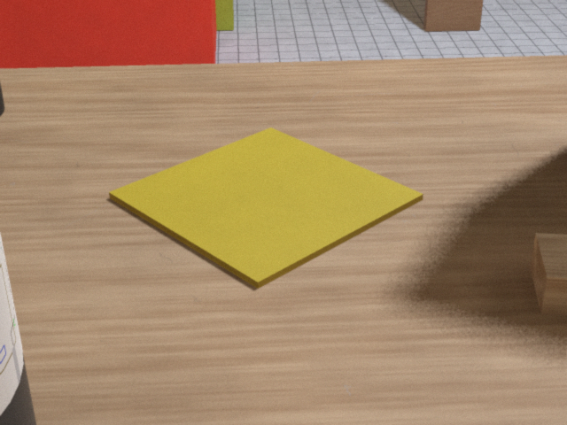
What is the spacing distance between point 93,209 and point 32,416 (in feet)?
0.523

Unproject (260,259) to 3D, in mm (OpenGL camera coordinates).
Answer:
(-9, -19, -362)

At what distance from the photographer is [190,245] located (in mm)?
375

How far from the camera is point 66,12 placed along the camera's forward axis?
2143 millimetres

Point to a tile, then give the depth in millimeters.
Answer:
[265, 204], 401 millimeters

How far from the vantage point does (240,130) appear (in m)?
0.477

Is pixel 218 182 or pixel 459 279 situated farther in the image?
pixel 218 182

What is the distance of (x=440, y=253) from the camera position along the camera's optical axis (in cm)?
37.1

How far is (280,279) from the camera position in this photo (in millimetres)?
355

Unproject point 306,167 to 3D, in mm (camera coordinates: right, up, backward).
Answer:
(11, 21, -432)

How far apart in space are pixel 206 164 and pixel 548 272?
177 millimetres

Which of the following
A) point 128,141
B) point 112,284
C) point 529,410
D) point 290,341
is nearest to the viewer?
point 529,410

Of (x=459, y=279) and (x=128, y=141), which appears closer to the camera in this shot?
(x=459, y=279)

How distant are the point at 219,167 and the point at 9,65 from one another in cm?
191.1

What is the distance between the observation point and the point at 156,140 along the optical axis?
46.7 cm

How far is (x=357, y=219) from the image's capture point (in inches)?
15.33

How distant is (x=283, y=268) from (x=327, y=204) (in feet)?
0.178

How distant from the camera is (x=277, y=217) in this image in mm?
391
